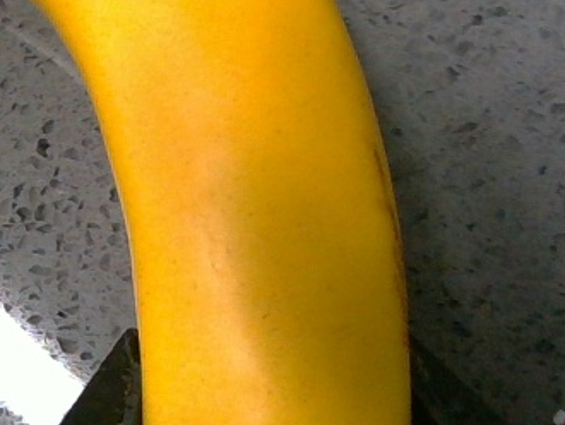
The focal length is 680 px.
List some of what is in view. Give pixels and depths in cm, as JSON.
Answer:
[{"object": "banana", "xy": [233, 201], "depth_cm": 7.5}]

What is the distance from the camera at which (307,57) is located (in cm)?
8.0

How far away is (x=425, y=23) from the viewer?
5.25 inches

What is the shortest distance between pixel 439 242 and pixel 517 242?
0.014 m

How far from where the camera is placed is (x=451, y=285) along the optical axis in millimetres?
125

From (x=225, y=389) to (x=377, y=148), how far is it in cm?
3.3

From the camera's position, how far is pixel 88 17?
0.081 metres

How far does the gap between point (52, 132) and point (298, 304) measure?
0.222 ft

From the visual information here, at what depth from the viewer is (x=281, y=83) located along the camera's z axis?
7.7 centimetres

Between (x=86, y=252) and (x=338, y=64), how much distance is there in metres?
0.059

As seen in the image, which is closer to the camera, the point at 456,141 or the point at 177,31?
the point at 177,31

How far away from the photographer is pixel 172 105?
7.7 cm

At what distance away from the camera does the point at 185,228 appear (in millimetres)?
76

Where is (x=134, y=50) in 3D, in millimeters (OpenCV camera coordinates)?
(-17, -19, 78)

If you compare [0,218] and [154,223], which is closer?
[154,223]

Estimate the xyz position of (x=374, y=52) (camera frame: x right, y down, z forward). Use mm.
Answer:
(17, -30, 131)

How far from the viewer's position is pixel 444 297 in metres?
0.124
